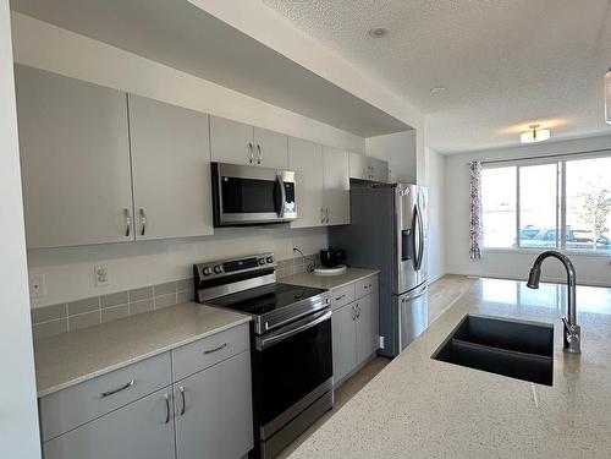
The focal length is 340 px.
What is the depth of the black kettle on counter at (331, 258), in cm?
336.1
